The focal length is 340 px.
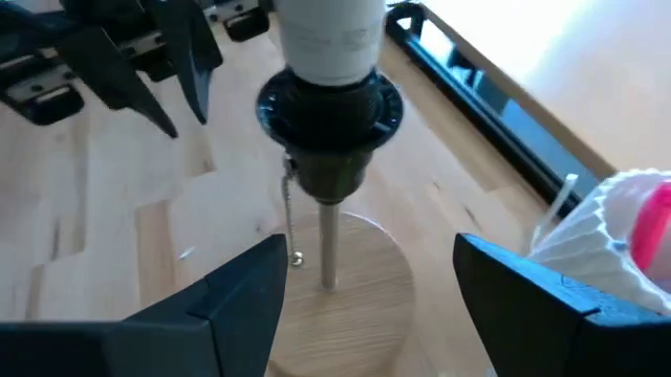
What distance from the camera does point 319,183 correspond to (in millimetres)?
139

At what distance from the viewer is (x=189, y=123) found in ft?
1.382

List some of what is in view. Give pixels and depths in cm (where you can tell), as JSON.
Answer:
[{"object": "black socket", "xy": [330, 105], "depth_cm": 11.2}, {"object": "pull chain", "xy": [288, 209]}]

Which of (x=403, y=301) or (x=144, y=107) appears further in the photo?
(x=403, y=301)

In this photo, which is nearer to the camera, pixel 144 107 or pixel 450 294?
pixel 144 107

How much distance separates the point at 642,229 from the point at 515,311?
0.679 ft

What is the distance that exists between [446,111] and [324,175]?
1.197 ft

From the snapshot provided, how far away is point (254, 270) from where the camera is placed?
0.253 feet

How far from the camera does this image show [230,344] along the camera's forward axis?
65 mm

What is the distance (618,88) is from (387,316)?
520mm

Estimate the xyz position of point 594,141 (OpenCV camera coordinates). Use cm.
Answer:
(33.2, -6.3, 43.8)

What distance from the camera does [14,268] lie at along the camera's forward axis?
11.71 inches

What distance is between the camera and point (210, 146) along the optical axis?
39.9cm

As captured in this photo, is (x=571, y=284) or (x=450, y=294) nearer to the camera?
(x=571, y=284)

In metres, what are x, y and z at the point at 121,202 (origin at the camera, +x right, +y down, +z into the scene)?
(-0.226, 0.013, 0.345)

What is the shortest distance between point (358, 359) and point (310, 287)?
70mm

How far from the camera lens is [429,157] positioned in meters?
0.399

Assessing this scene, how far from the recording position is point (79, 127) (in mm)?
410
